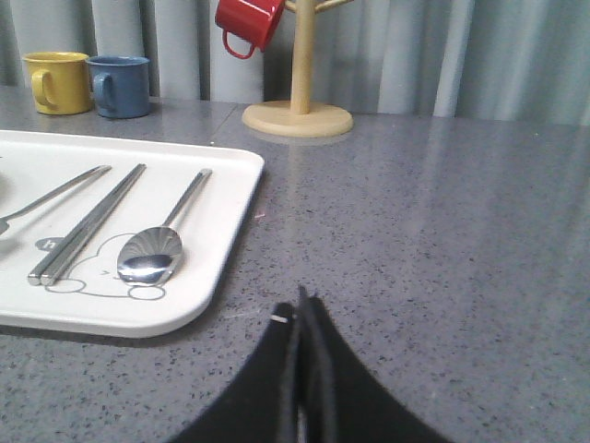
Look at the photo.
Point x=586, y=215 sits 15.3 in from the camera.
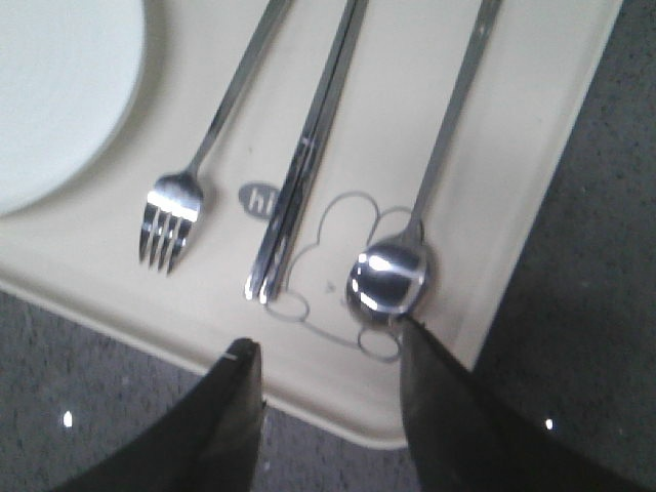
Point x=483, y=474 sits 2.6 in from the camera.
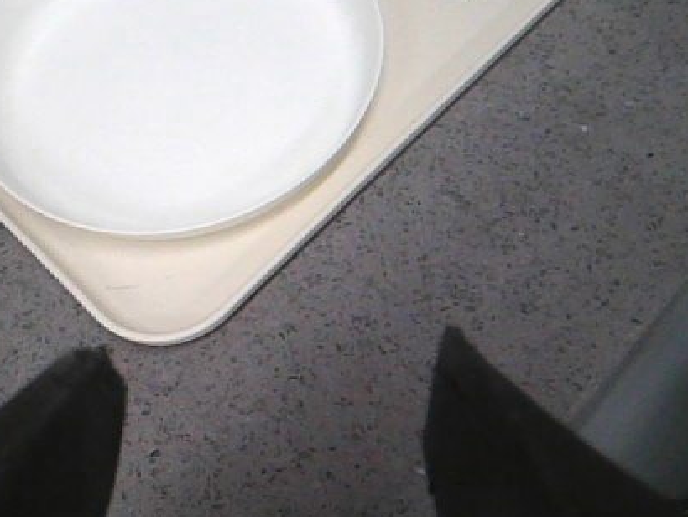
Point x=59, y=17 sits 14.9 in from the camera.
